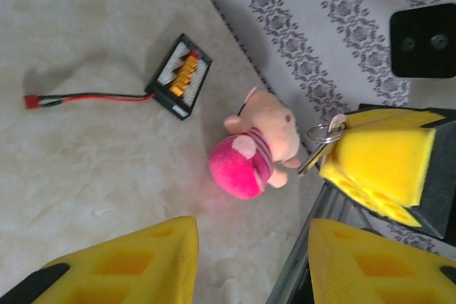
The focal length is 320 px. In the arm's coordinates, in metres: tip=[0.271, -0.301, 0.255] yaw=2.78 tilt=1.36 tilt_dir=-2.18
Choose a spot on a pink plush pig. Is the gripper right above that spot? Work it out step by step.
Pink plush pig: pixel (256, 147)
Spot straight below the gripper: below the image
Error right in the image ≈ 0.165 m
Error up in the image ≈ 0.217 m
Image right, in the arm's axes = (cos(yaw), sin(yaw)) = (cos(2.78), sin(2.78)) = (-0.935, 0.354)
Image up, in the arm's axes = (-sin(yaw), cos(yaw)) = (-0.354, -0.935)
Move = error right · image right + error up · image up = 0.165 · (-0.935, 0.354) + 0.217 · (-0.354, -0.935) = (-0.231, -0.144) m
Target = tip + move = (0.271, -0.301) + (-0.231, -0.144) = (0.040, -0.445) m
Distance to move = √((-0.231)² + (-0.144)²) = 0.272 m
Lined up (within 0.02 m)? 0.272 ≥ 0.02, so no
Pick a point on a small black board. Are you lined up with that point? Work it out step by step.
Small black board: pixel (179, 76)
Spot straight below the gripper: below the image
Error right in the image ≈ 0.061 m
Error up in the image ≈ 0.313 m
Image right, in the arm's axes = (cos(yaw), sin(yaw)) = (cos(2.78), sin(2.78)) = (-0.935, 0.354)
Image up, in the arm's axes = (-sin(yaw), cos(yaw)) = (-0.354, -0.935)
Move = error right · image right + error up · image up = 0.061 · (-0.935, 0.354) + 0.313 · (-0.354, -0.935) = (-0.168, -0.271) m
Target = tip + move = (0.271, -0.301) + (-0.168, -0.271) = (0.103, -0.572) m
Distance to move = √((-0.168)² + (-0.271)²) = 0.319 m
Lined up (within 0.02 m)? 0.319 ≥ 0.02, so no
